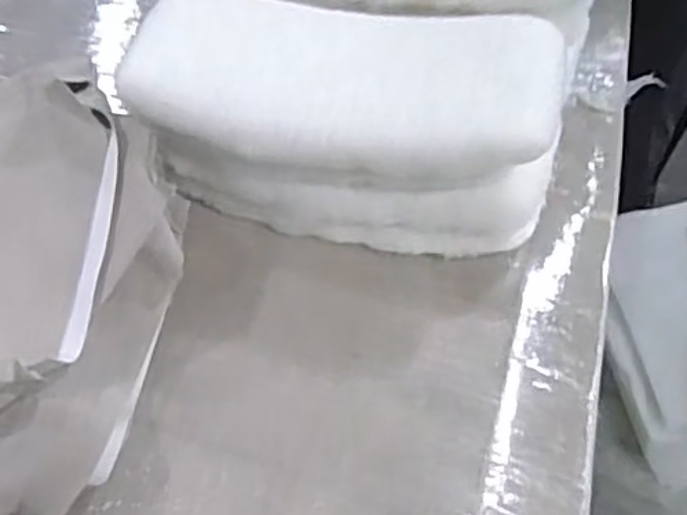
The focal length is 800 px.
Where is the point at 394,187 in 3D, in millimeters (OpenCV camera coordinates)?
(53, -73, 843)

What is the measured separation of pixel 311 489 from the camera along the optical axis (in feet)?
2.44

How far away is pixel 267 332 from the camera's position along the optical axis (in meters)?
0.86

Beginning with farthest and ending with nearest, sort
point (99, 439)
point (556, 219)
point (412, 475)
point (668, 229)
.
point (668, 229) > point (556, 219) > point (412, 475) > point (99, 439)

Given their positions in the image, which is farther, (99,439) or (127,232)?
(127,232)

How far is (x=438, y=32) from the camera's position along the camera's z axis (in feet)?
2.81

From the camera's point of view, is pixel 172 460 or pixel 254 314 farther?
pixel 254 314

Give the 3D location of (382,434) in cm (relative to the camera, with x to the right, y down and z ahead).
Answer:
(3.6, 17.0, 78.5)

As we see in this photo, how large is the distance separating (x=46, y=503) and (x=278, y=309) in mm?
323

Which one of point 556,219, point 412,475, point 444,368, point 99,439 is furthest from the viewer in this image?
point 556,219

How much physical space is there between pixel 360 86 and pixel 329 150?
0.07 metres

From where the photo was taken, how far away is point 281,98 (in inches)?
31.96

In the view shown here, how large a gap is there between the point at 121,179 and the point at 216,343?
198 mm

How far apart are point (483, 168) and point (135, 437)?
0.43m

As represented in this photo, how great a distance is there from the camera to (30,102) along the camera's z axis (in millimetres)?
907

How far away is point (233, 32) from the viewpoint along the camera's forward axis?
84.4 centimetres

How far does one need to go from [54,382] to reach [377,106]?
402 mm

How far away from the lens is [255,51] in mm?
831

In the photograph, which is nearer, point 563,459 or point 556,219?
point 563,459

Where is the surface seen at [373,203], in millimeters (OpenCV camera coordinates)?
(32, -60, 879)

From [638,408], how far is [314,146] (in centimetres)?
77.5

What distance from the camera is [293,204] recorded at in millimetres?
890

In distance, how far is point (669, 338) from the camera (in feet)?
4.34
